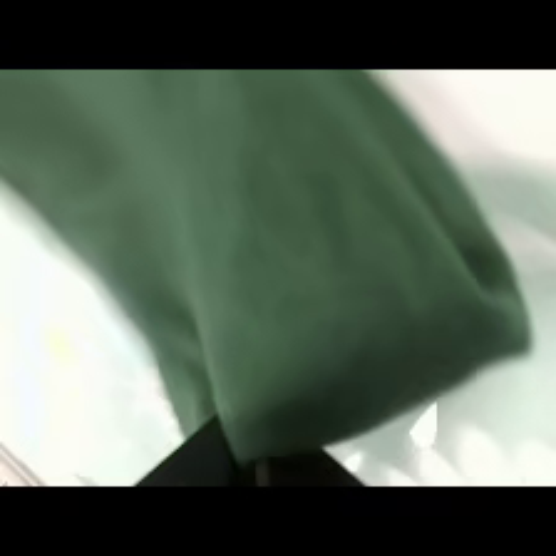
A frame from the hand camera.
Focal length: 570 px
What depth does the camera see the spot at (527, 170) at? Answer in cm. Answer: About 14.0 cm.
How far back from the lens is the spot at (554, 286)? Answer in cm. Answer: The depth is 14.6 cm.
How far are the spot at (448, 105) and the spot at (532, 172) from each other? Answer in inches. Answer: approx 1.1 in
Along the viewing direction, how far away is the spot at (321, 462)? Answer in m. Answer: Approximately 0.142 m.
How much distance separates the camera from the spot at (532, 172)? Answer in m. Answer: Approximately 0.139 m.
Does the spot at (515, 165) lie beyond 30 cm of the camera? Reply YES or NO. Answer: NO.
